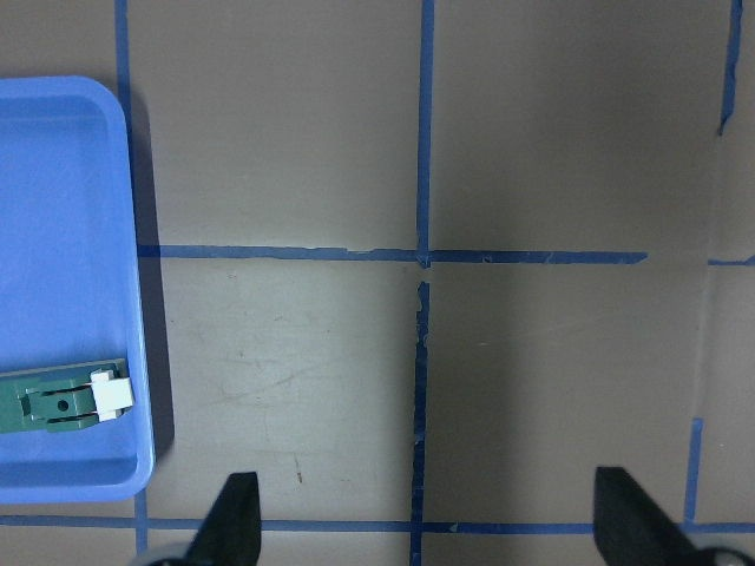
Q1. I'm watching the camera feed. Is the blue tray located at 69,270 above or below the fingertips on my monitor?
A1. Above

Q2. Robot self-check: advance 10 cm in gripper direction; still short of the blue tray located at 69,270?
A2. Yes

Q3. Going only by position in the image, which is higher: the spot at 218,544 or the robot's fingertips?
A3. The robot's fingertips

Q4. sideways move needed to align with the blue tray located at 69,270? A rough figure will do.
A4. Left: 27 cm

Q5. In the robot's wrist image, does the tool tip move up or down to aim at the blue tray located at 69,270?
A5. Up

